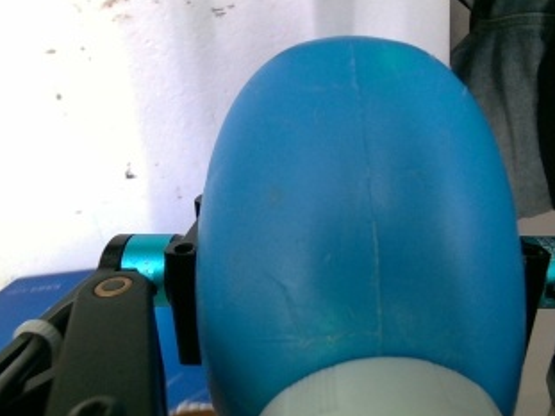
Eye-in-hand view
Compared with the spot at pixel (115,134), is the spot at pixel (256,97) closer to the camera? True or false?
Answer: True.
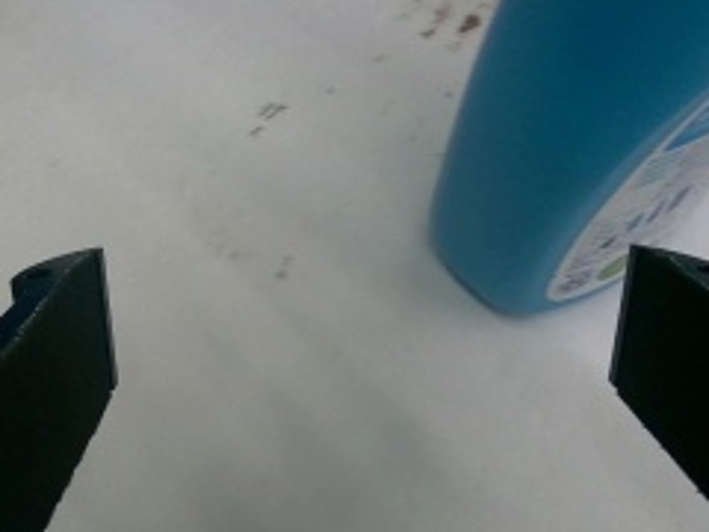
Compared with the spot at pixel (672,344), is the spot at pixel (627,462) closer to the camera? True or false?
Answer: False.
